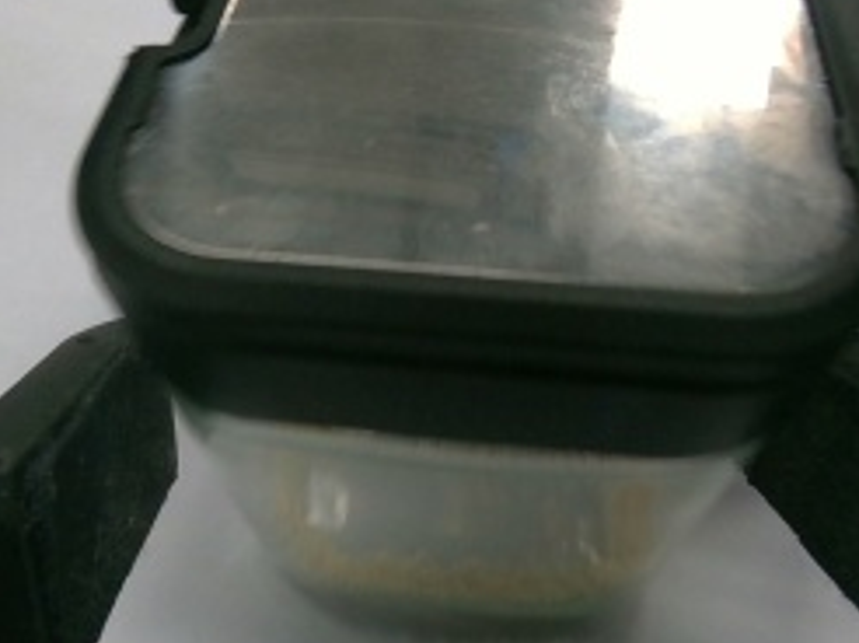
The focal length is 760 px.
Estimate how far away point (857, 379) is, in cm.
7.8
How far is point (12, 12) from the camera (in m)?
0.241
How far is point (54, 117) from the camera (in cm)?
20.9
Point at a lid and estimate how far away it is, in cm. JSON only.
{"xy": [626, 134], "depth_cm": 7.0}
